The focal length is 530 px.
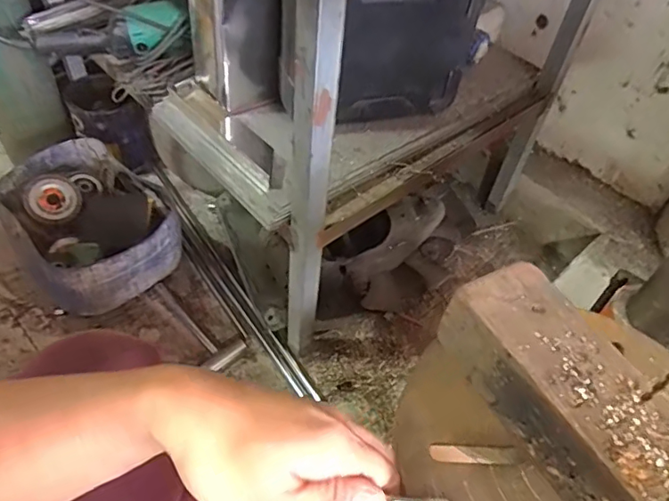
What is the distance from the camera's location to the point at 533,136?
46.40 inches

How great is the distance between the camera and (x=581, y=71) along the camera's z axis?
1209mm

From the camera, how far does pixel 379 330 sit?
3.766 ft

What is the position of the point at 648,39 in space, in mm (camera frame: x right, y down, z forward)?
(626, -419, 1085)

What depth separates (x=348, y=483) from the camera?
299 mm

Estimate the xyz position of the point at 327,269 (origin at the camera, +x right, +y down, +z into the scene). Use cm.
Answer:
(-1.4, 3.8, 104.7)

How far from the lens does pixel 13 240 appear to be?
96.3cm

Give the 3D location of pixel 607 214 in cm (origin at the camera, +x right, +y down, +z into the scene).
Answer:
(63.2, -8.4, 124.3)

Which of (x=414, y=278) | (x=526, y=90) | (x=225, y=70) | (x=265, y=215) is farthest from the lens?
(x=414, y=278)

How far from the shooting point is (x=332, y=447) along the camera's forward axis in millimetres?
295

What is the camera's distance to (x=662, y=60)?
1.091 meters

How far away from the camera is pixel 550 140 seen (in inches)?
53.23

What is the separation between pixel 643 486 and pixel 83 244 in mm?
980

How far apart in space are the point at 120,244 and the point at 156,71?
1.145ft

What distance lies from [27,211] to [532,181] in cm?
110.3

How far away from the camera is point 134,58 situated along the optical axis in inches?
40.40

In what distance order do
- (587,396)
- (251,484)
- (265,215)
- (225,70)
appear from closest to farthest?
(251,484), (587,396), (265,215), (225,70)

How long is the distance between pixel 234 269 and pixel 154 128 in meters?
0.397

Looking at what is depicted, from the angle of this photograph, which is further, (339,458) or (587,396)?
(587,396)

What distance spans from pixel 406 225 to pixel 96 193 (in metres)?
0.674

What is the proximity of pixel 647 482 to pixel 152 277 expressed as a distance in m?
0.990

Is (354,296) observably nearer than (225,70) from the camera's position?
No

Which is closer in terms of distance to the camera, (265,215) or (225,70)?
(265,215)
